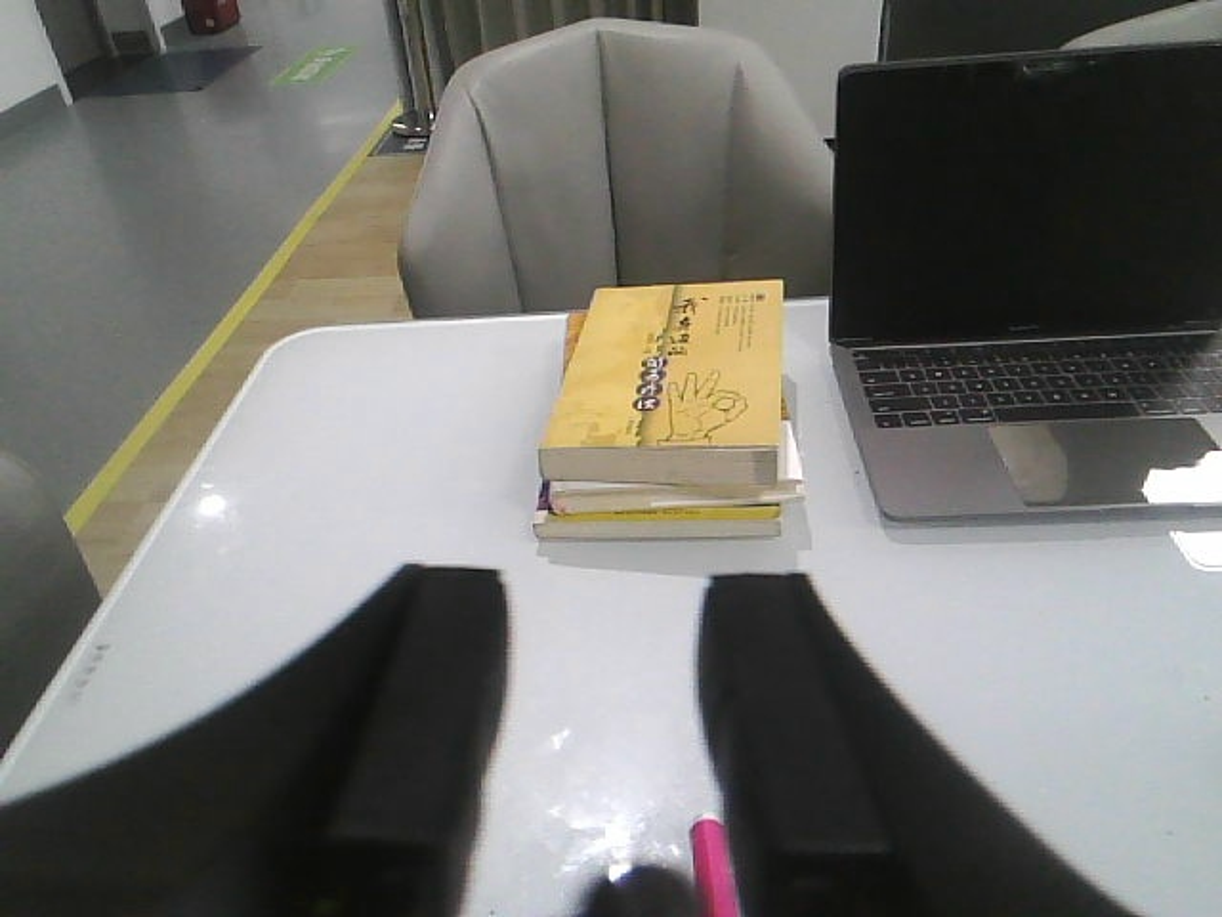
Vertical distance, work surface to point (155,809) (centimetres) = 33.6
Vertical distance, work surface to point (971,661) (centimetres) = 0.0
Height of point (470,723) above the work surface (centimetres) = 32.4
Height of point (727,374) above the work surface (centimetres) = 6.8
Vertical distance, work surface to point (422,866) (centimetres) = 32.6
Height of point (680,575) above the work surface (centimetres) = 0.0
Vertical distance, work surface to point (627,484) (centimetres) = 3.6
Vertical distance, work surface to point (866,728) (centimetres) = 32.2
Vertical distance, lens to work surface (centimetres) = 39.4
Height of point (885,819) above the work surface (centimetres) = 32.7
